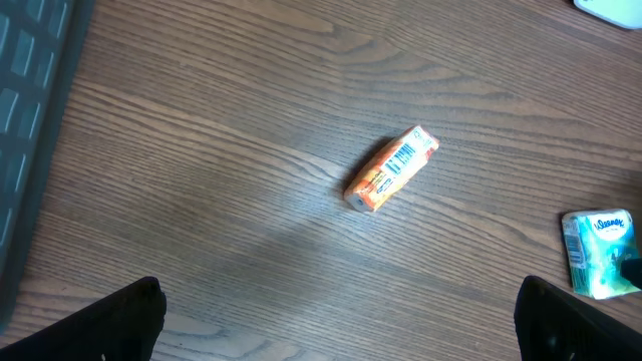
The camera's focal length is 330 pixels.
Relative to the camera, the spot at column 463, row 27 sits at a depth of 31.8 cm.
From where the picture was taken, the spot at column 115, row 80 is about 27.3 cm away.
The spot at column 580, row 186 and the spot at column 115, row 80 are 44.4 cm apart.
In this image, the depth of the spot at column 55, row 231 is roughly 26.0 cm.
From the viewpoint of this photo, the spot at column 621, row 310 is 31.8 cm away.
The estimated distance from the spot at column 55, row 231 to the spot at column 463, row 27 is 40.7 cm.
